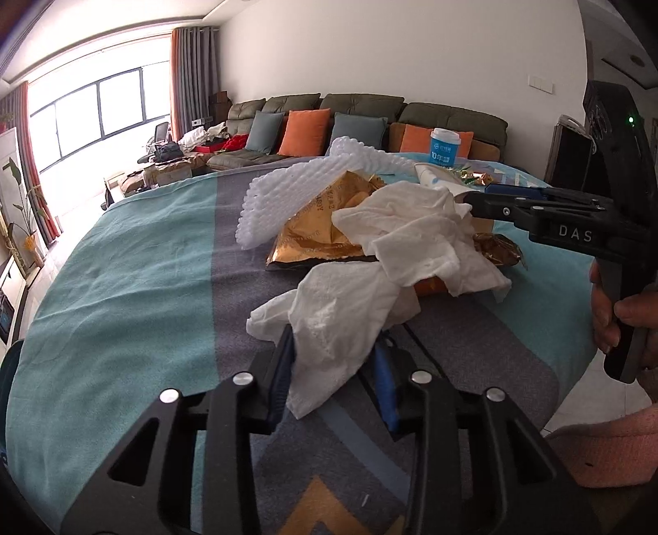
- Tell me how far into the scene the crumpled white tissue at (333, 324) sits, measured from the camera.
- Approximately 10.2 cm.
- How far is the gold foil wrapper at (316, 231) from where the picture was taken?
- Approximately 16.4 cm.
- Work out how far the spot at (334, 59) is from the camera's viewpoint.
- Approximately 166.2 cm.
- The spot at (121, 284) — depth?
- Approximately 15.3 cm.
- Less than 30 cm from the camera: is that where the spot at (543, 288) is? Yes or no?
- Yes.
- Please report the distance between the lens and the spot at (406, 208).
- Approximately 13.7 cm.
